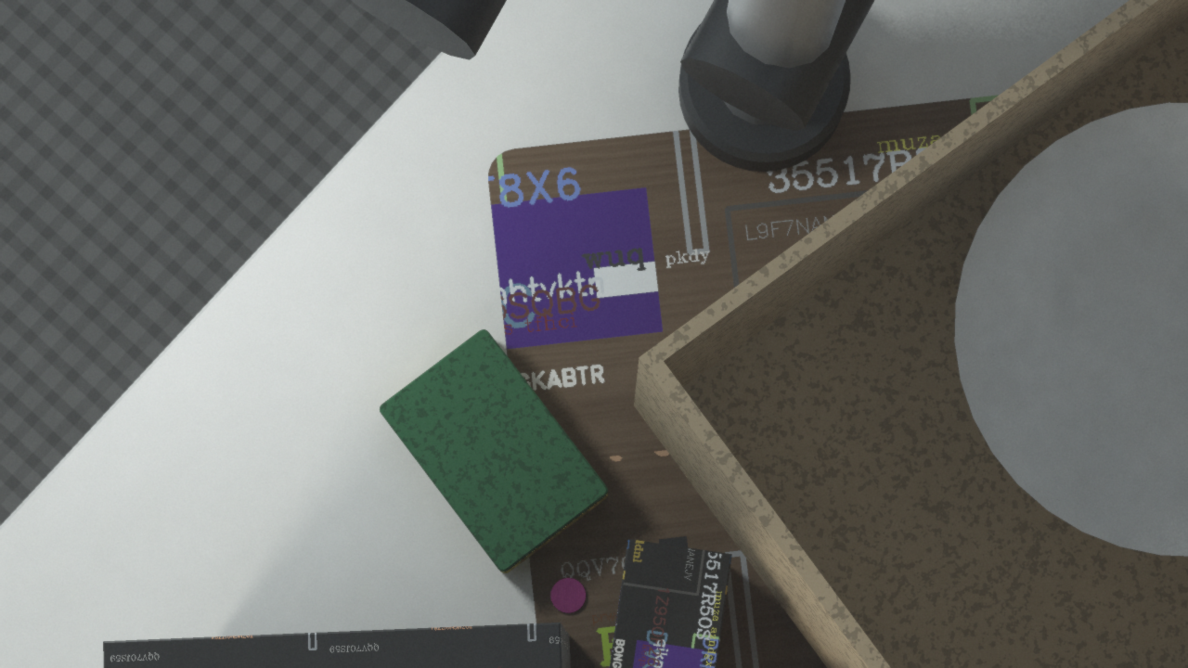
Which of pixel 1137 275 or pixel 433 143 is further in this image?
pixel 433 143

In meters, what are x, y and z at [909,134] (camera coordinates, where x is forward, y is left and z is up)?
(1.481, -0.173, 0.110)

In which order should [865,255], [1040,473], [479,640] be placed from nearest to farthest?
[479,640], [1040,473], [865,255]

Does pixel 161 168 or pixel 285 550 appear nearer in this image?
pixel 285 550

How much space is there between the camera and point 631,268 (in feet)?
4.829

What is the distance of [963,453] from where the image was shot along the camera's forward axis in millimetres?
1455

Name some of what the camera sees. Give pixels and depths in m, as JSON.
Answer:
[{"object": "sponge", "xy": [494, 451], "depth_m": 1.429}]

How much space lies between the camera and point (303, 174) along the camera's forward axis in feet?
7.397

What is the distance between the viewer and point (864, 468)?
1454 mm

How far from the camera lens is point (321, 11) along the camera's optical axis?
227.3 centimetres

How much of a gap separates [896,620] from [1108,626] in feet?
0.373

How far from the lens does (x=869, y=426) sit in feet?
4.781

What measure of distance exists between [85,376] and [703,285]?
904 mm

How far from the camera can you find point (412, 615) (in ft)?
4.753

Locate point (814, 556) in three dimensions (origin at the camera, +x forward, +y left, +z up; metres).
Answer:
(1.448, -0.118, -0.119)

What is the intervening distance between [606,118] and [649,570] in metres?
0.271

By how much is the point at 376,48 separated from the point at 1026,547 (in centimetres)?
98.5

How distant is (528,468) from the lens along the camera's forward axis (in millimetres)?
1428
